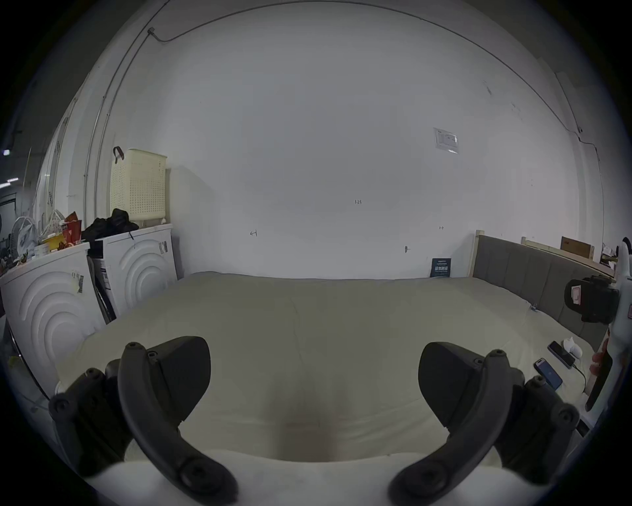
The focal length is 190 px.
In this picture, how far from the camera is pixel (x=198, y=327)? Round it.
55 cm
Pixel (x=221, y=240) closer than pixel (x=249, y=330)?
No
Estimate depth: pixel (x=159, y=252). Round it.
90 cm
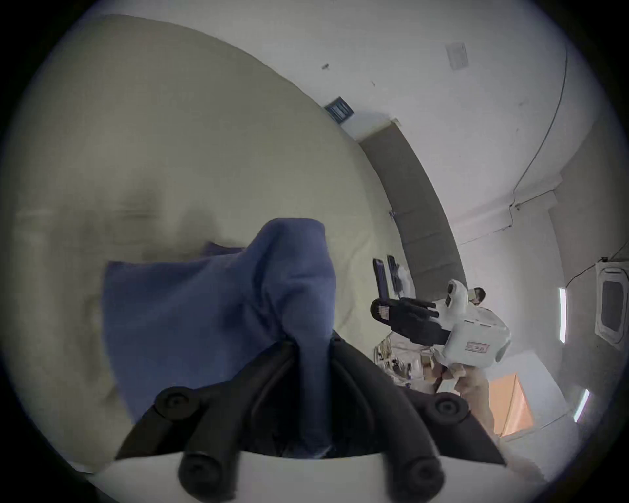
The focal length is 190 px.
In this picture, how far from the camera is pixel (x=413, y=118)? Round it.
102 cm
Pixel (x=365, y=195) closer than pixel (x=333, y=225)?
No
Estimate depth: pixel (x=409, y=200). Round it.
91 cm
